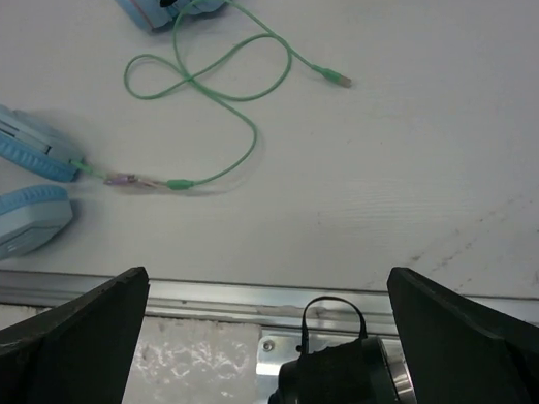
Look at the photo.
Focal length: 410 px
If the gripper needs to retreat from the light blue headphones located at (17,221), does it go right or left from the camera's viewpoint? right
Which direction, right or left, in the camera's frame, would you tell someone to slide the gripper so it sits level with the light blue headphones side to side? left
Would shoving the padded cup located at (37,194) rightward bring it closer to the middle of the picture? yes
